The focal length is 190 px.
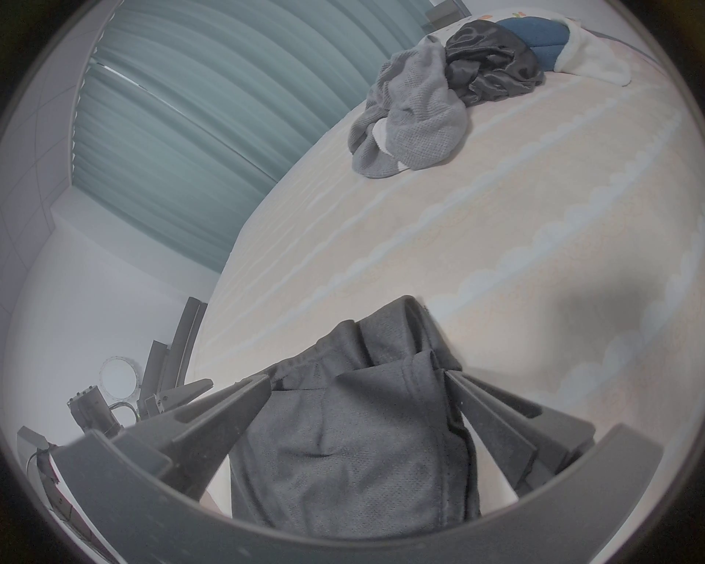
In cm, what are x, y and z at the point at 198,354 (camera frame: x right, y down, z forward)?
(-61.8, 28.7, 60.9)

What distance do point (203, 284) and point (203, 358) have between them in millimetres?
2057

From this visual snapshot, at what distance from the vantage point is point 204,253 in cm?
192.0

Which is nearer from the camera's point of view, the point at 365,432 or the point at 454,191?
the point at 365,432

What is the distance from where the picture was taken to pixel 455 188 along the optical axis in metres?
0.146

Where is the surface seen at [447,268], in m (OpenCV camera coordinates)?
(0.066, -0.010, 0.124)

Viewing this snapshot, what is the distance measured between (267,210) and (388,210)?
752mm

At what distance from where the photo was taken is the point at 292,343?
21.0cm

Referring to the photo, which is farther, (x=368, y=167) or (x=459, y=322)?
(x=368, y=167)

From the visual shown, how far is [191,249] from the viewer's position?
183.1cm

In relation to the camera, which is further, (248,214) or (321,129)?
(248,214)

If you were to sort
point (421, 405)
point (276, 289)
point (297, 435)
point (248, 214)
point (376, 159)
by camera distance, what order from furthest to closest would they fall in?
1. point (248, 214)
2. point (276, 289)
3. point (376, 159)
4. point (297, 435)
5. point (421, 405)

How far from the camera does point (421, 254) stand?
0.473 ft

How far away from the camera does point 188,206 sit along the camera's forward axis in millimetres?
1399

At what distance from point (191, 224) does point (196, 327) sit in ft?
3.828

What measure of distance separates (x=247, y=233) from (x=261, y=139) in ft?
2.584

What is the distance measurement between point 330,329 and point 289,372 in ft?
0.189

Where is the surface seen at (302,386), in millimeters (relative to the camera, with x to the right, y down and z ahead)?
(-44, 90, 151)

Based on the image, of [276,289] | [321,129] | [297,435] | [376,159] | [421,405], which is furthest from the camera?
[321,129]

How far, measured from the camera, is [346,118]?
0.719 meters

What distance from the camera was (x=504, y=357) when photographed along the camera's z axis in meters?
0.080

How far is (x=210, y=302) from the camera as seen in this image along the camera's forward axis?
0.859 m

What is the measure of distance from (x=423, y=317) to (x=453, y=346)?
0.085 feet
